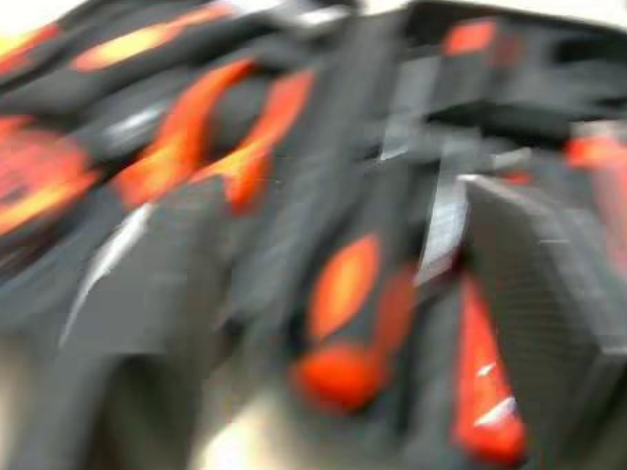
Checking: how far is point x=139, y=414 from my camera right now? 2.6 inches
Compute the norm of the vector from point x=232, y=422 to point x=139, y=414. 4.2 inches
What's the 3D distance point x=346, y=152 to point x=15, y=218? 4.5 inches
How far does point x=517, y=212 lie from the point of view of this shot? 3.1 inches
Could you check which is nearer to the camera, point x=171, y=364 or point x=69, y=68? Point x=171, y=364
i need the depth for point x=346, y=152 7.8 inches
